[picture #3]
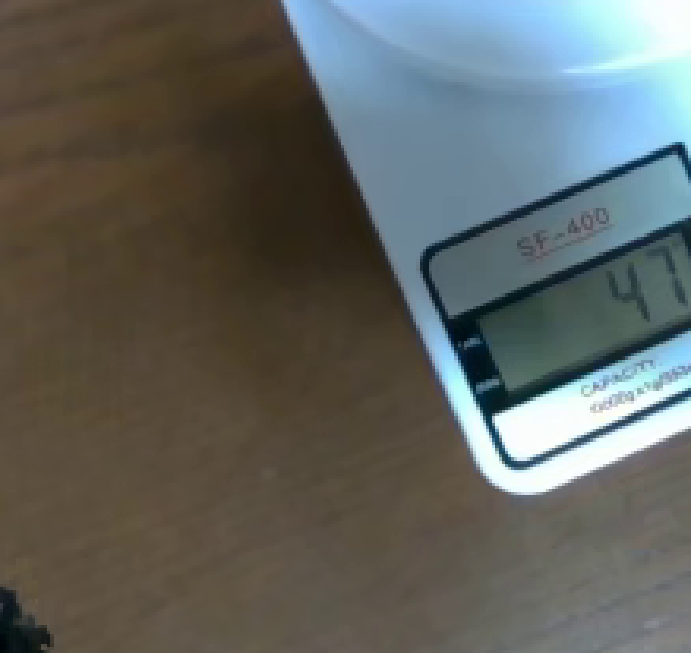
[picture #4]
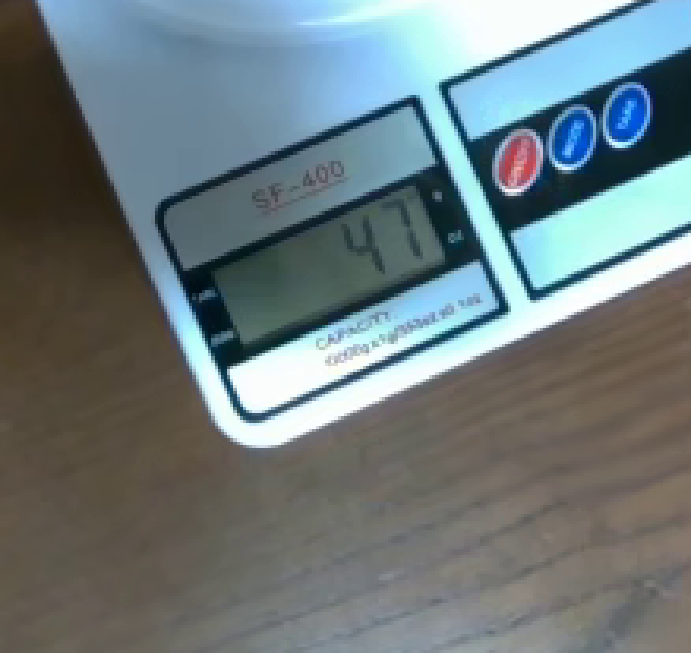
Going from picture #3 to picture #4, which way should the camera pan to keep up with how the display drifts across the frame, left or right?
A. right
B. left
B
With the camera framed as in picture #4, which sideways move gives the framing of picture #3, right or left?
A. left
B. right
A
